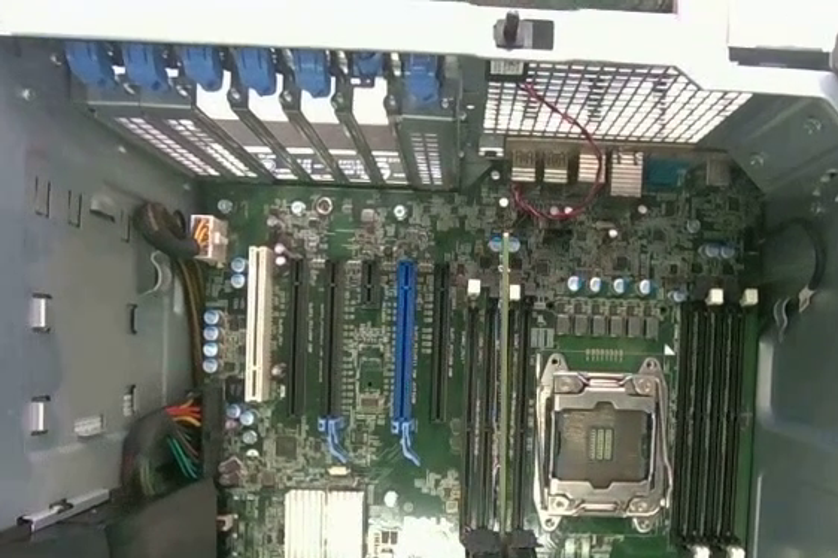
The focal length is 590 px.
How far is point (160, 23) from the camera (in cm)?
18.4
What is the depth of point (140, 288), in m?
0.283
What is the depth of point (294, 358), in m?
0.329
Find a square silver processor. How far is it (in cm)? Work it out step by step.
Pixel: (601, 463)
Endpoints: (602, 514), (604, 373)
Size in pixels = √((604 - 602)² + (514 - 373)²) = 141 px
Real size ≈ 8.2 cm
Distance = focal length × real size / size in pixels = 590 × 8.2 / 141 = 34.3 cm
